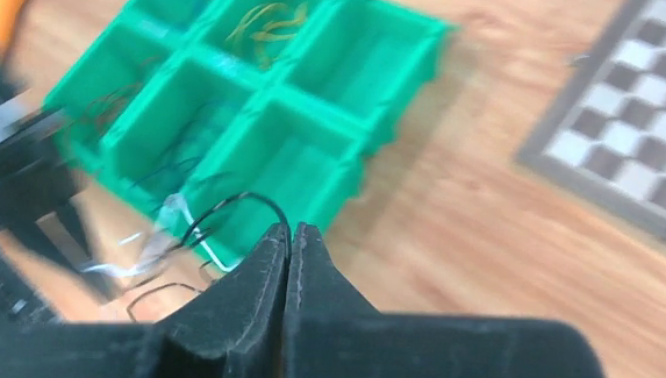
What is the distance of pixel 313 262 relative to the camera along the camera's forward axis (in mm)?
109

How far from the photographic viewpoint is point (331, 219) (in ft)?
1.696

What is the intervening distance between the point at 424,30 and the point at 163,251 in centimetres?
37.5

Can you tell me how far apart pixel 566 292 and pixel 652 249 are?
85 millimetres

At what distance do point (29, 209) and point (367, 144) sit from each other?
0.291m

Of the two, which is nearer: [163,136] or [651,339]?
[651,339]

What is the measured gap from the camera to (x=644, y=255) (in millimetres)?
457

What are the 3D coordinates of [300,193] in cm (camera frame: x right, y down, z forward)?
(-3.6, 0.5, 53.9)

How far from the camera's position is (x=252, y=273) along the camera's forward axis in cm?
10.2

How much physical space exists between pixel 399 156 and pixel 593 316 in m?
0.232

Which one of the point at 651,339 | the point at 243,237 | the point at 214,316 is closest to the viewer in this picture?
the point at 214,316

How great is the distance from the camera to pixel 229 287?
94 mm

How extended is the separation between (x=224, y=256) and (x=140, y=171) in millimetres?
167

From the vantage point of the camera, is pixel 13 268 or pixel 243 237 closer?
pixel 243 237

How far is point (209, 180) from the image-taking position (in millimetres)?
478

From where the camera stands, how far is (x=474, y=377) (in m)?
0.033

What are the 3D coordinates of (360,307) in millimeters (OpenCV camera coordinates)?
(5, 20, 87)

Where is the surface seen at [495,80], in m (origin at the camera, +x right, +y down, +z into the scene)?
(0.177, -0.118, 0.549)

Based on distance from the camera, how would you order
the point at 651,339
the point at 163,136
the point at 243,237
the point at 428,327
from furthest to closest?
the point at 163,136 → the point at 243,237 → the point at 651,339 → the point at 428,327

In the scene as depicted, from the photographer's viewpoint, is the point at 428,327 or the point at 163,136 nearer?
the point at 428,327

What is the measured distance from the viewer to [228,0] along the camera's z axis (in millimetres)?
560

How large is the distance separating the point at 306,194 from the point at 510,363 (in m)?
0.505

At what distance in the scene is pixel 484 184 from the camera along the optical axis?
50.9cm
